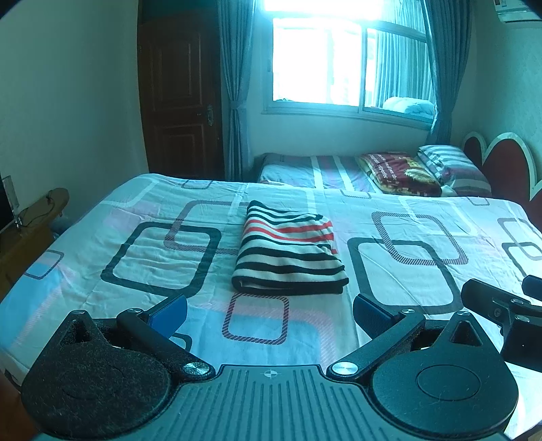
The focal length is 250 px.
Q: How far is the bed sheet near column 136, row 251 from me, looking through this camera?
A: 0.56 metres.
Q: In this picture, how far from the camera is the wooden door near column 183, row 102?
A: 1.99 metres.
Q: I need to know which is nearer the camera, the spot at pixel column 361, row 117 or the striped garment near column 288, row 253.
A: The striped garment near column 288, row 253.
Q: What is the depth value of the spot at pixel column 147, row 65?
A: 1.78 metres.
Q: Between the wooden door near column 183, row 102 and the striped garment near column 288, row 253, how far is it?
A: 2.11 metres.
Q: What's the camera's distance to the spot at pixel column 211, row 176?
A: 2.36 metres.
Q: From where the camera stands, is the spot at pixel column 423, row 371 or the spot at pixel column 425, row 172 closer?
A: The spot at pixel column 423, row 371.
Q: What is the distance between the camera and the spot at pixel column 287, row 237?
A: 0.58 metres.
